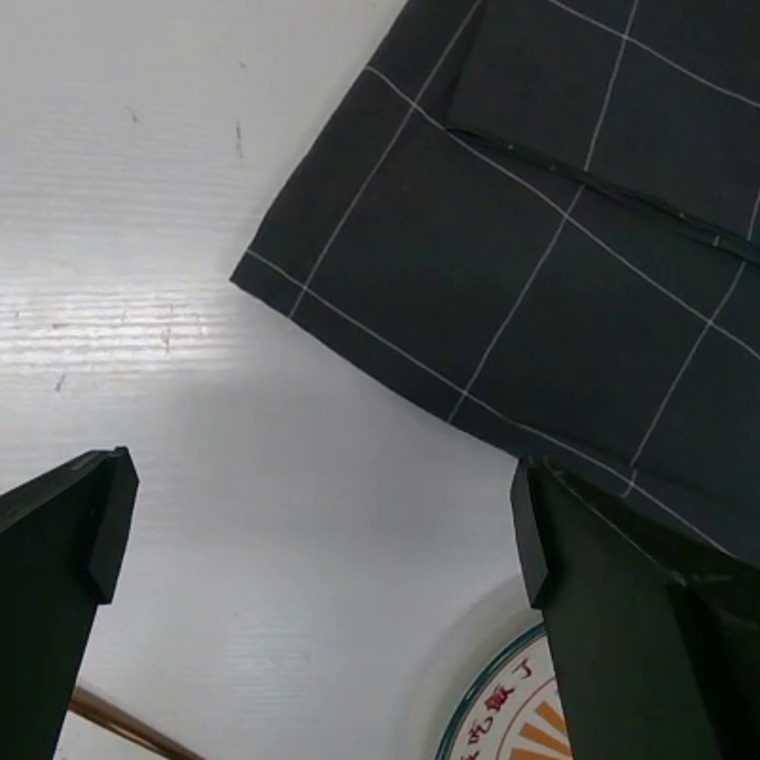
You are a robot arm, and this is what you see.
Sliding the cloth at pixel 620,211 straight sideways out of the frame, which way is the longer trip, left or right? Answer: Left
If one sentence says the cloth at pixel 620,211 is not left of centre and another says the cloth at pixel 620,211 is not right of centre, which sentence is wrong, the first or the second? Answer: The second
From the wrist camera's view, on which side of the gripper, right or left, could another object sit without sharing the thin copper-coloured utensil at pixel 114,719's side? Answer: Right
